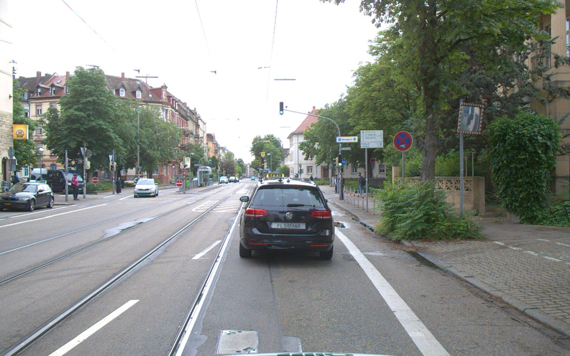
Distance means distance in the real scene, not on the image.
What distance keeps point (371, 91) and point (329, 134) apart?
12063mm

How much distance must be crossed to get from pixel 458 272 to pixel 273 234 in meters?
3.26

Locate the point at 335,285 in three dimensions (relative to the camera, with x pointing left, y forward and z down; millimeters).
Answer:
(-667, 6951, 1531)

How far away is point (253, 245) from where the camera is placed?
8078mm

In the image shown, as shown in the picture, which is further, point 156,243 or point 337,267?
point 156,243

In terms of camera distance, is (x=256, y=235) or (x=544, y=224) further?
(x=544, y=224)

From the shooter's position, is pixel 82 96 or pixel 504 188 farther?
pixel 82 96

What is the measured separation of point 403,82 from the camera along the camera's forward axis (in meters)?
12.6

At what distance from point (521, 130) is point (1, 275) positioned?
44.1 feet

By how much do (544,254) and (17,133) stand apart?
36.4m

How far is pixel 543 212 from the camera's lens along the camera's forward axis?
14.4 m

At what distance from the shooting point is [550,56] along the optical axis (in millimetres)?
17909

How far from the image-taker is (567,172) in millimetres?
19463

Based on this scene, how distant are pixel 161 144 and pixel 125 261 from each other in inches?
2708

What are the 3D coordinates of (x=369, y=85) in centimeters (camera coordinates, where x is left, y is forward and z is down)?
(-677, 4071, -724)

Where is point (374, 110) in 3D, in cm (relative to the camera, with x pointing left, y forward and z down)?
(-717, 4041, -518)

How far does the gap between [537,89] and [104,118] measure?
4590 cm

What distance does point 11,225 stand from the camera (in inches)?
675

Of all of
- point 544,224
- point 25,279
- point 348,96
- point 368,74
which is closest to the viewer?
point 25,279

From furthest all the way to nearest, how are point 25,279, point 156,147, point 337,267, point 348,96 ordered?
point 156,147, point 348,96, point 337,267, point 25,279

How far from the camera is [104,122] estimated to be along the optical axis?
52541mm

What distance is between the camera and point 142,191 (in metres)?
38.4

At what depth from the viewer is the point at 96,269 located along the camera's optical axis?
798 cm
